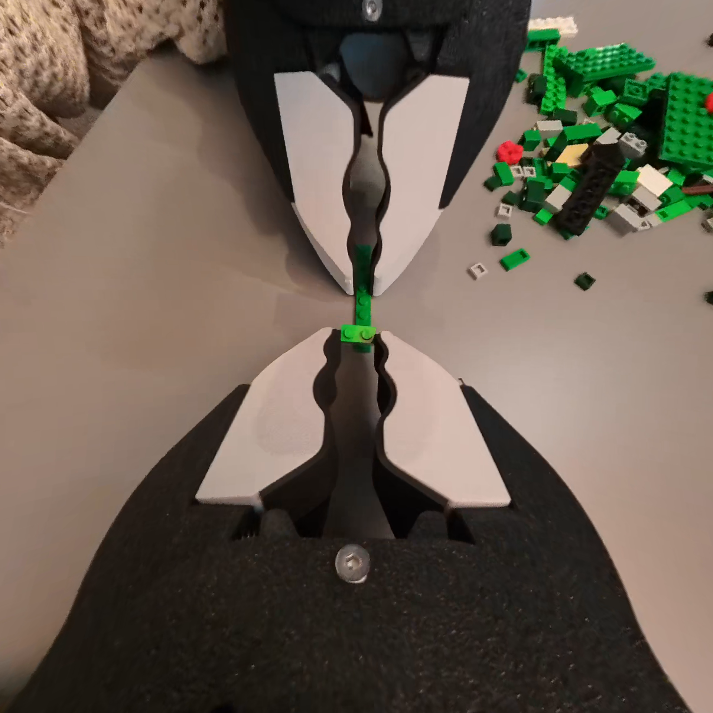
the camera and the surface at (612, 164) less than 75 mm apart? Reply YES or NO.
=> NO
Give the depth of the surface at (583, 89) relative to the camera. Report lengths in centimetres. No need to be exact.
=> roughly 21 cm
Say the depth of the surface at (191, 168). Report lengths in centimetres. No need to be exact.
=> roughly 19 cm
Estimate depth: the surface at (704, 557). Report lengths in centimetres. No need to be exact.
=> roughly 14 cm
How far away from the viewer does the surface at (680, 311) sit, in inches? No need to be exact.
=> roughly 7 in
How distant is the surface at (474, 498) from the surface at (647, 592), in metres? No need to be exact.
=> roughly 0.15 m
